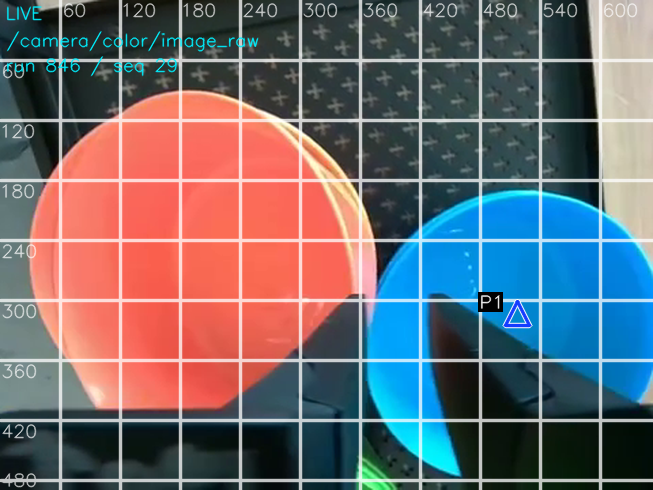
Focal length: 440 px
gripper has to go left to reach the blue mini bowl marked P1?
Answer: no
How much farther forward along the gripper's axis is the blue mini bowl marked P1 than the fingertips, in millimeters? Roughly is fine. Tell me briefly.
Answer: Roughly 98 millimetres ahead of the tips.
